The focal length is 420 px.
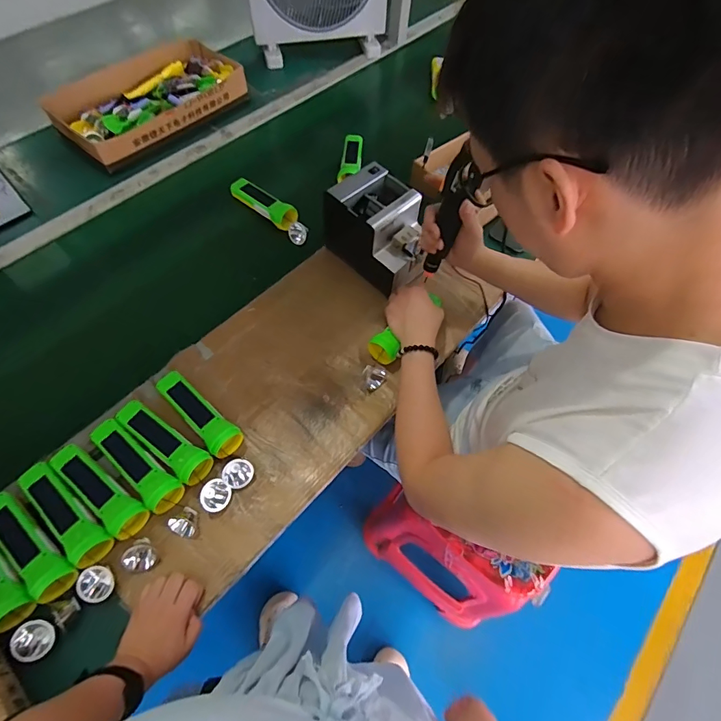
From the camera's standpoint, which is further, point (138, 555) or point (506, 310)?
point (506, 310)

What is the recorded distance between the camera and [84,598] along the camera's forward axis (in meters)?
0.529

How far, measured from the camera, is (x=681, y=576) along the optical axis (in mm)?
1210

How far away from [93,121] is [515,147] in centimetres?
101.6

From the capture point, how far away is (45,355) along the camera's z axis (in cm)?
67.2

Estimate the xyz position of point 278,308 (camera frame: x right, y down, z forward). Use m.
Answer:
(-0.152, -0.097, 0.788)

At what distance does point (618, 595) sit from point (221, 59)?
1825 millimetres

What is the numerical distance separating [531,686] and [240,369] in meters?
1.240

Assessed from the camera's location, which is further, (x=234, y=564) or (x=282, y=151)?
(x=282, y=151)

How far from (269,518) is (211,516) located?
0.083 meters

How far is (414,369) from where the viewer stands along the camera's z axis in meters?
0.643

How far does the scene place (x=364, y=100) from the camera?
1.234m

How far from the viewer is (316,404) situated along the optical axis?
27.55 inches

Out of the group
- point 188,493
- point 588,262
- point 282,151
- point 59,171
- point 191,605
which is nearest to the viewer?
point 588,262

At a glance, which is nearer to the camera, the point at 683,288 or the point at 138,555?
the point at 683,288

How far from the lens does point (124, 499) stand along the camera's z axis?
0.573m

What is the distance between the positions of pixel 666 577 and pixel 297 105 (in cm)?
165.9

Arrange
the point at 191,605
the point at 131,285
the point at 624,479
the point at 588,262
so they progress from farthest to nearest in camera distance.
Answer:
the point at 131,285 → the point at 191,605 → the point at 588,262 → the point at 624,479

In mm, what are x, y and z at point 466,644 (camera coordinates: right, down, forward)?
(304, 815, 1219)

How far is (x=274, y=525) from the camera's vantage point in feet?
2.016

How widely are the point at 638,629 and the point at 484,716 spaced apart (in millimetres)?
956

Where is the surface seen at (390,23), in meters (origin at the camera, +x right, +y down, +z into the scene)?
(0.083, -0.929, 1.169)

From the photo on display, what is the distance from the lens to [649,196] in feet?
0.923
